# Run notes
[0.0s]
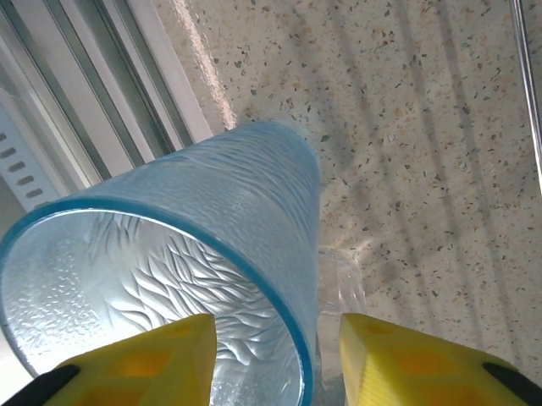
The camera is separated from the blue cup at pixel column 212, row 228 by 6.4 centimeters.
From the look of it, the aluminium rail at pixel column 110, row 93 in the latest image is 20.4 centimeters from the camera.
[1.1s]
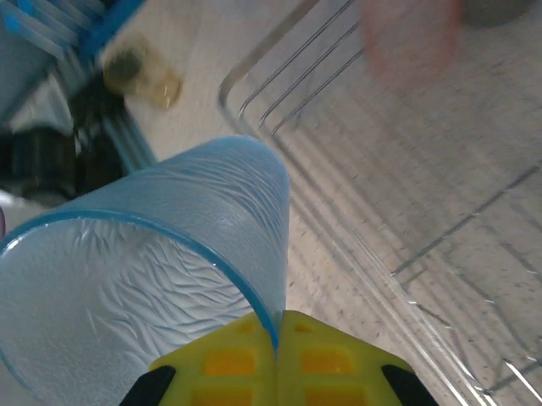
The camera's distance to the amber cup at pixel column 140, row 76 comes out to 40.6 centimeters.
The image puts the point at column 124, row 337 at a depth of 13.2 centimeters.
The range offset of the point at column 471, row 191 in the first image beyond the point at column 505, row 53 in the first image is 2.9 centimeters.
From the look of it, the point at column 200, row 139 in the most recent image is 43.7 centimeters from the camera.
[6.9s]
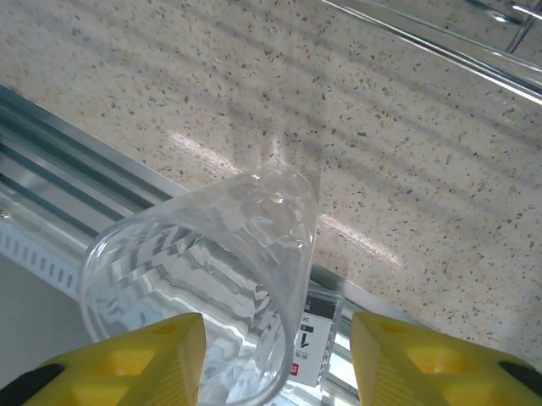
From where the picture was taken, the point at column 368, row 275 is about 23.9 centimeters away.
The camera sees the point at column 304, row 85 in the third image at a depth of 21.1 centimeters.
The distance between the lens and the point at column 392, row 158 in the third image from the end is 18.5 centimeters.
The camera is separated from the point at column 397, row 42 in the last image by 19.1 centimeters.
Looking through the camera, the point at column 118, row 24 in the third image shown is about 23.2 centimeters away.
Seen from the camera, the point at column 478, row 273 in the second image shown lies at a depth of 28.7 centimeters.
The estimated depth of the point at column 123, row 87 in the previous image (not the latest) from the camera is 41.3 centimeters.
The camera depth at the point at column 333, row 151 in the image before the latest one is 35.9 centimeters.
